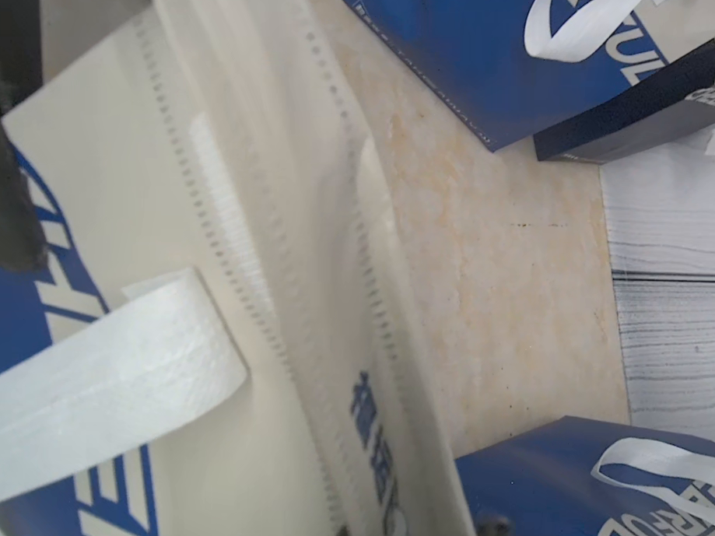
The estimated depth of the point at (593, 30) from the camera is 11.1 inches.
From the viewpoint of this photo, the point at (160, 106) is 4.1 inches away.
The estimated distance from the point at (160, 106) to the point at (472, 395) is 15.0 inches.
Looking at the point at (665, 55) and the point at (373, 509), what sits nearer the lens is the point at (373, 509).
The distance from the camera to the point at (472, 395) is 17.2 inches.
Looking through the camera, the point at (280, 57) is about 3.0 inches away.
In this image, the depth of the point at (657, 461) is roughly 13.3 inches.
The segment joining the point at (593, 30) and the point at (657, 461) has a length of 10.5 inches.
